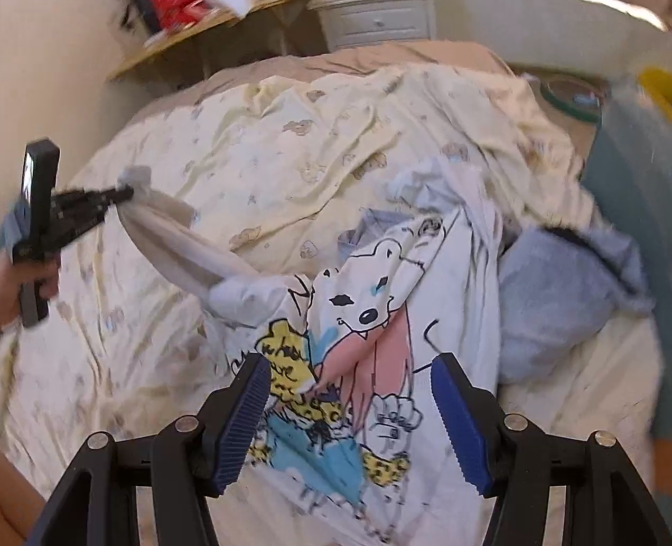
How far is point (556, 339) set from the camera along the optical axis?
304mm

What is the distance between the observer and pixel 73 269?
2.190 ft

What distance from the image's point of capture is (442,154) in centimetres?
53.6

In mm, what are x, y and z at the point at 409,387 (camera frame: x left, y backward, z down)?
(-79, -331, 123)

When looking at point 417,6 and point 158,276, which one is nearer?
point 158,276

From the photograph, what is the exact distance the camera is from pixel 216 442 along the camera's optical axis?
7.0cm

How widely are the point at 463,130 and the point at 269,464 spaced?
24.15 inches

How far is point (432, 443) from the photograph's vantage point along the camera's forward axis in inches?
11.84

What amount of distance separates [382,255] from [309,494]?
1.030ft

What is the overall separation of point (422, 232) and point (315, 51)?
1.33m

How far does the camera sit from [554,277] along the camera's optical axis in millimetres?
328

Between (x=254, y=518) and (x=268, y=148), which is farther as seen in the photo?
(x=268, y=148)

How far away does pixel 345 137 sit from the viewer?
2.049 feet

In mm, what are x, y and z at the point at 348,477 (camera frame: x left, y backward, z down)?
(-13, -332, 242)

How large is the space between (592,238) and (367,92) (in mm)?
588

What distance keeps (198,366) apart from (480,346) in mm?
396

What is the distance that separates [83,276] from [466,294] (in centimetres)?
84.3

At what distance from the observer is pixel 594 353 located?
0.30 metres

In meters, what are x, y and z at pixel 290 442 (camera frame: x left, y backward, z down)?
(0.060, -0.373, 0.215)

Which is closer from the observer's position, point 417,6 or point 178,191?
point 178,191

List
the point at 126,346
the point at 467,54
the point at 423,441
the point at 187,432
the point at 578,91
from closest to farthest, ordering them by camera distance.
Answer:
the point at 187,432, the point at 423,441, the point at 126,346, the point at 467,54, the point at 578,91

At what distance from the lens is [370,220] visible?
0.51m

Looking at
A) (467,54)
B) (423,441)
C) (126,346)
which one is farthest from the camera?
(467,54)
